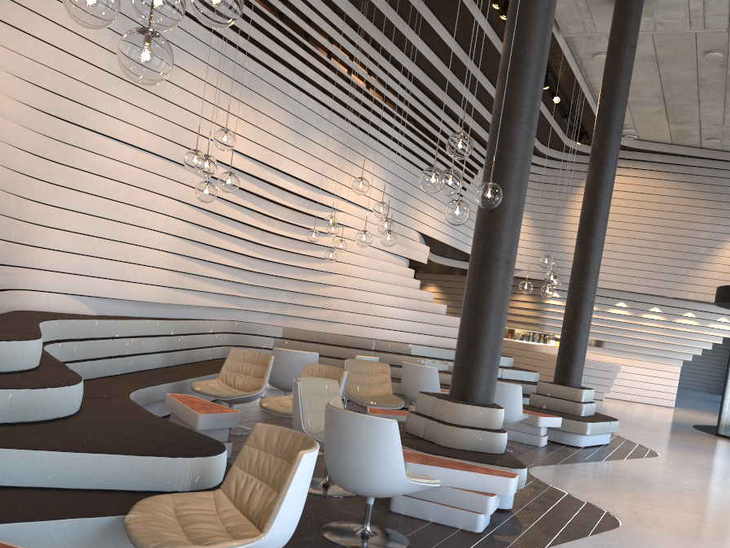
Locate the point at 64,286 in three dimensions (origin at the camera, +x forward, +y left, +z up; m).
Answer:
(6.27, 2.61, -0.11)

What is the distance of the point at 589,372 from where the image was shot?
56.5 feet

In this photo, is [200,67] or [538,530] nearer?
[538,530]

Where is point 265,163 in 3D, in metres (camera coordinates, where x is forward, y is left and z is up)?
(8.77, 1.19, 1.31)

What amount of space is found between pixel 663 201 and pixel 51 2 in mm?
14711

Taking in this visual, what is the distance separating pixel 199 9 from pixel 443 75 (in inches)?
416

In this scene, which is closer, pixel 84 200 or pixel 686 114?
pixel 84 200

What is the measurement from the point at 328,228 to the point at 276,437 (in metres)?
6.03

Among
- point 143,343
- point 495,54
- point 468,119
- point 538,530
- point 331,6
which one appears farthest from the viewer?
point 468,119

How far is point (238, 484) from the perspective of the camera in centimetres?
307

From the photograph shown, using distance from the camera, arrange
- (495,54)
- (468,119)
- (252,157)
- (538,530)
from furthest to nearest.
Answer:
(468,119)
(495,54)
(252,157)
(538,530)

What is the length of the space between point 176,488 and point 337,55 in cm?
799

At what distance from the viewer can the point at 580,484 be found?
6.57 metres

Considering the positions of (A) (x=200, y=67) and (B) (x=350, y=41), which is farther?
(B) (x=350, y=41)

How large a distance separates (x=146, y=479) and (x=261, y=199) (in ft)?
20.5

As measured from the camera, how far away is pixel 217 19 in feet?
7.60

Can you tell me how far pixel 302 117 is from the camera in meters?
9.38

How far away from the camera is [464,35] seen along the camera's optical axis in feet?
37.9

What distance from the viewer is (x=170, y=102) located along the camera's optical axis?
7254mm

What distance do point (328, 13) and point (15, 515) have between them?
27.7 feet

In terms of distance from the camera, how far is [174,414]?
19.4ft

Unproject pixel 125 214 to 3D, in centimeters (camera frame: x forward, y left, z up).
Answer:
(684, 225, 55)

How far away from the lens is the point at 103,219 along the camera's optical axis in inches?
260
